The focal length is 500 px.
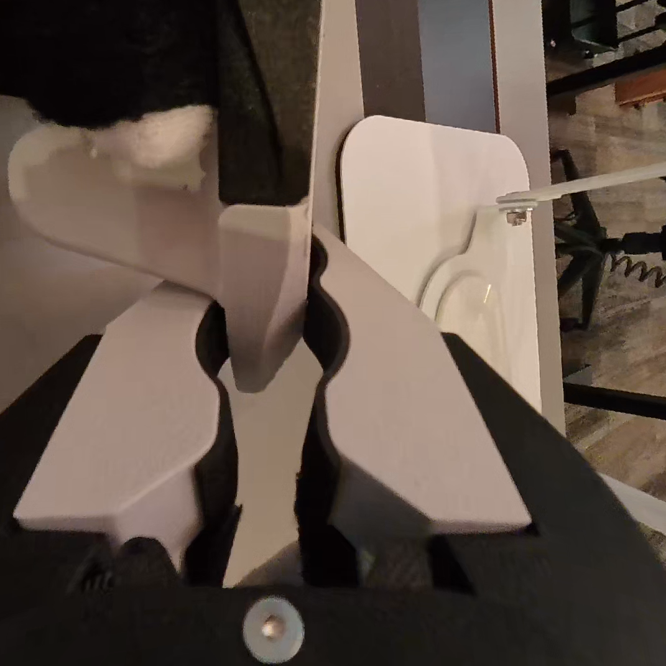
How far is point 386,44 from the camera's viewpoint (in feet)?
0.810

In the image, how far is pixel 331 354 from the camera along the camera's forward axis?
104 millimetres

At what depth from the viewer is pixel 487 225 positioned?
0.302m

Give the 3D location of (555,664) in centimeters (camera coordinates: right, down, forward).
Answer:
(2.0, 3.1, 5.4)

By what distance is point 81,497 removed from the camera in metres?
0.064

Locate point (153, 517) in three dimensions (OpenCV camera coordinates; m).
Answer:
(-0.024, 0.024, 0.066)

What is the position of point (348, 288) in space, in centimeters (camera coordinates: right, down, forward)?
(0.2, -1.0, 10.8)

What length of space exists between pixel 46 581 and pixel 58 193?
0.216 feet

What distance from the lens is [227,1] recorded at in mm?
61

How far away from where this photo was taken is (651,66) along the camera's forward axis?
1492mm

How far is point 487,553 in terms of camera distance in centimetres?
6.6

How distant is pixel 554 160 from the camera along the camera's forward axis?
5.977 ft

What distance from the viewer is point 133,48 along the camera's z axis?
0.062m
